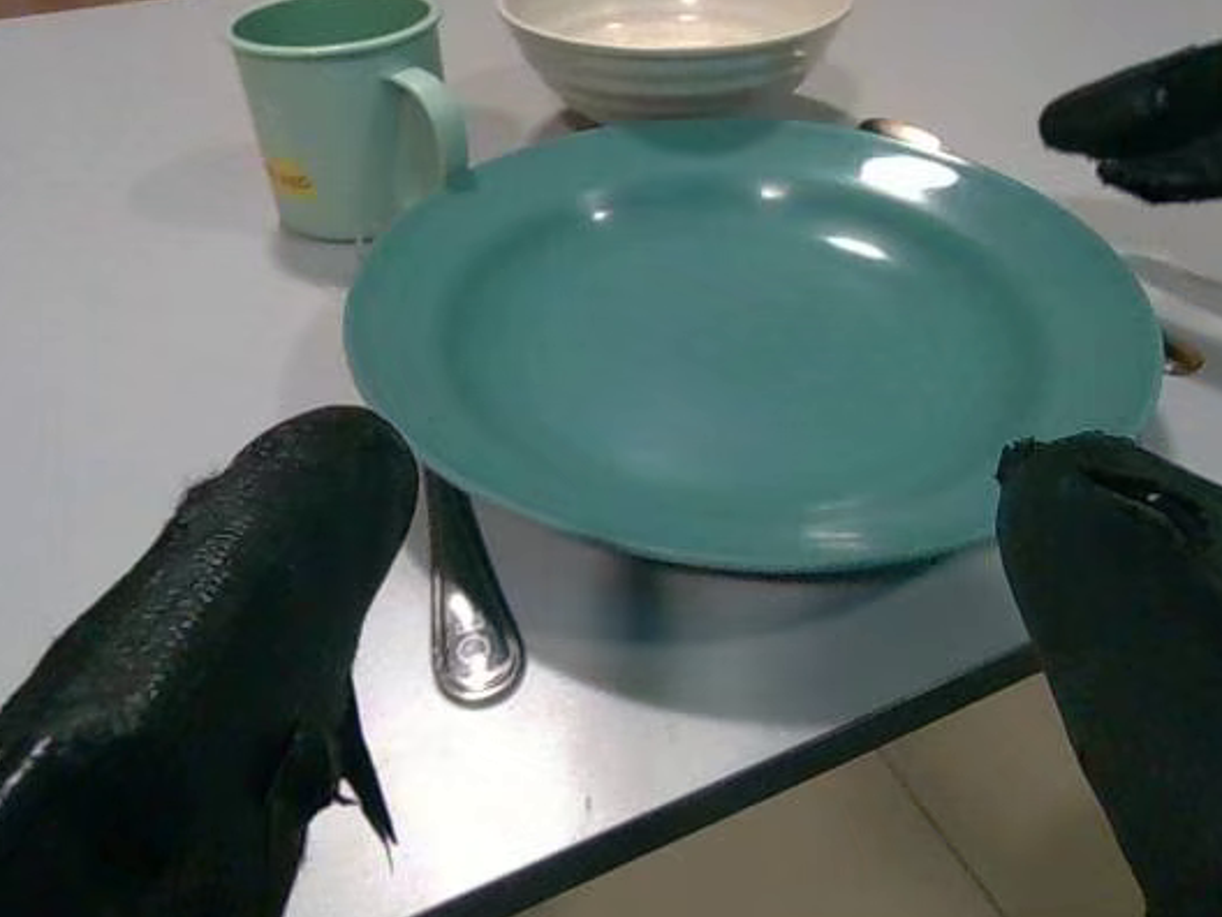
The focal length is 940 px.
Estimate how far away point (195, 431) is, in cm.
29.1
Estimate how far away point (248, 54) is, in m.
0.327
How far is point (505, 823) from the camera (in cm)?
19.4
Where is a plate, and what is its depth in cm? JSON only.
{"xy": [753, 336], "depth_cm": 30.2}
